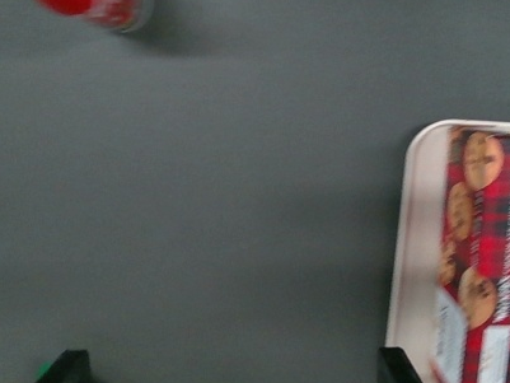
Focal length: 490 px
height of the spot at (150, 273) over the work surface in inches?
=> 0.0 inches
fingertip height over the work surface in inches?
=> 10.8 inches
